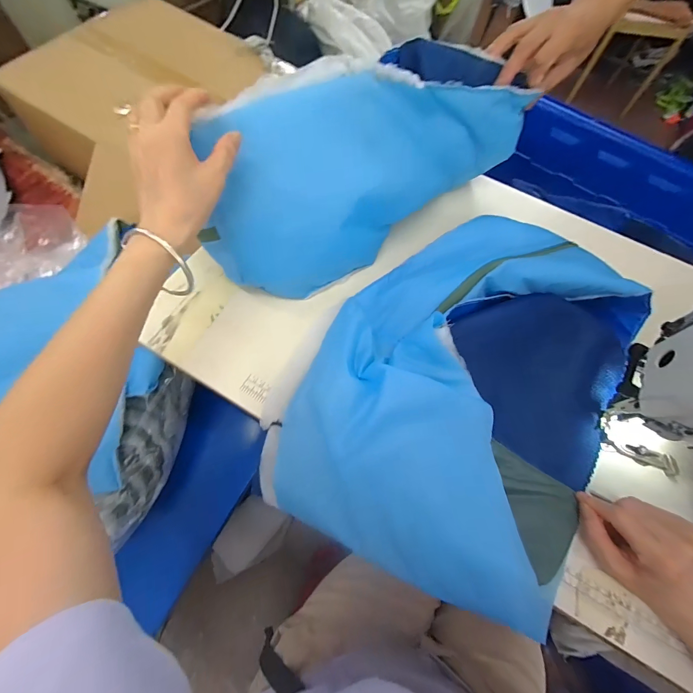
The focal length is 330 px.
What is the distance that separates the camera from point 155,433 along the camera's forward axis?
0.491 meters

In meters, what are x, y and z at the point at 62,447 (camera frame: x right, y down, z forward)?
(-0.200, 0.071, 0.234)

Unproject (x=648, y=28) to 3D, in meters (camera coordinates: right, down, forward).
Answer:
(1.146, -1.209, 1.265)

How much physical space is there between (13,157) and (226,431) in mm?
773

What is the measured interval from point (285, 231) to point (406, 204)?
19.1cm

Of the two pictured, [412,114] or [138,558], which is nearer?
[412,114]

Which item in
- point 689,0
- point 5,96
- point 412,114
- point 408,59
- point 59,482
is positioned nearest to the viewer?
point 59,482

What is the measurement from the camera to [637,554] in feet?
0.994

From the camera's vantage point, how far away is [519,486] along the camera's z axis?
36.2cm

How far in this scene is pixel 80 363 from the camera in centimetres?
24.7

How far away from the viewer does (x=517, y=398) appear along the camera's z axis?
16.28 inches

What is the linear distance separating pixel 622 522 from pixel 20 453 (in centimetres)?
49.2

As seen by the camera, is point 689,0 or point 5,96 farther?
point 689,0

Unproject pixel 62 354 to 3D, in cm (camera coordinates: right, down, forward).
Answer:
(-20.7, 0.6, 24.3)

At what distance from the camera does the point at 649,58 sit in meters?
1.540

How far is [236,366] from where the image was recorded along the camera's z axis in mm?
409

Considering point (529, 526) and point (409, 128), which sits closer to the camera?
point (529, 526)

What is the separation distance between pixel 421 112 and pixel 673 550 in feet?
1.676

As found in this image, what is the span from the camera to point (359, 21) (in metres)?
1.056

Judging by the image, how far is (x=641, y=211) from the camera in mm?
869

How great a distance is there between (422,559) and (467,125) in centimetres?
51.4

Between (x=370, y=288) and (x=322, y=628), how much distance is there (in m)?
0.445

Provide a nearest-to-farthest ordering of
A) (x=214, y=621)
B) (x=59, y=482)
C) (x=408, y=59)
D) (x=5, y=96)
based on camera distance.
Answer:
(x=59, y=482), (x=408, y=59), (x=5, y=96), (x=214, y=621)
